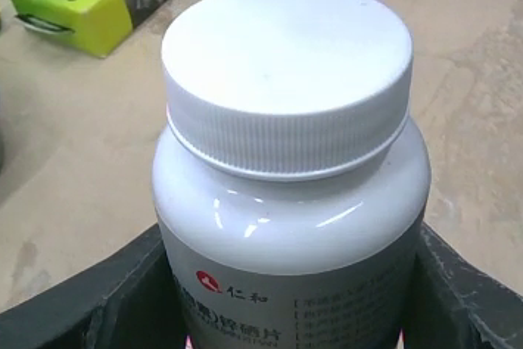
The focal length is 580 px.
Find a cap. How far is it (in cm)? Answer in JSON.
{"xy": [288, 74], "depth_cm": 7.9}
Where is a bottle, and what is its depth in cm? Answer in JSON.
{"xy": [292, 170], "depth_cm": 7.8}
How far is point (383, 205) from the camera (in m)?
0.089
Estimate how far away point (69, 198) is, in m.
0.423
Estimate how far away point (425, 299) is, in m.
0.106
